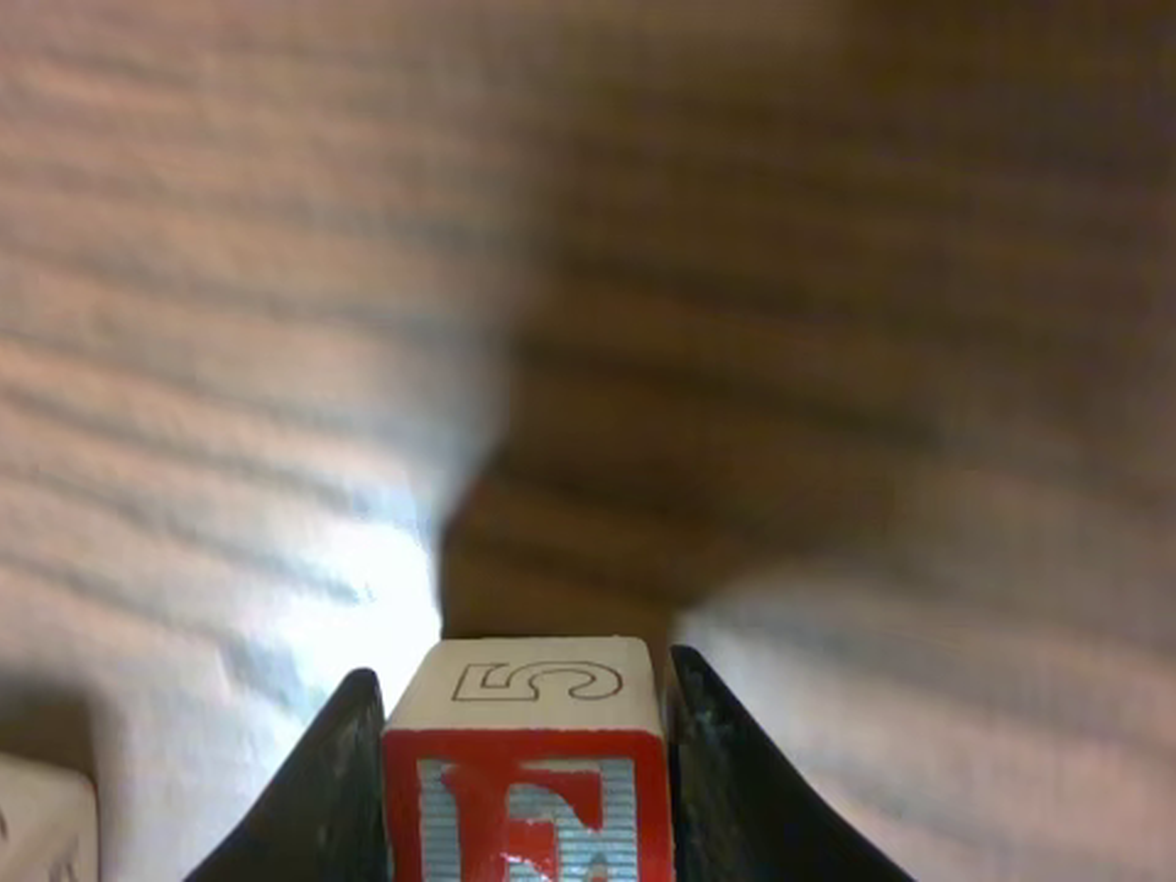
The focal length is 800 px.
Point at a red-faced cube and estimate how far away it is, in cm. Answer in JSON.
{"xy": [523, 733], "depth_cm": 7.9}
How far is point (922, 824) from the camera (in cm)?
11.0
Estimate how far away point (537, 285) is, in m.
0.101
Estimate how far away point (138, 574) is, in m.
0.120
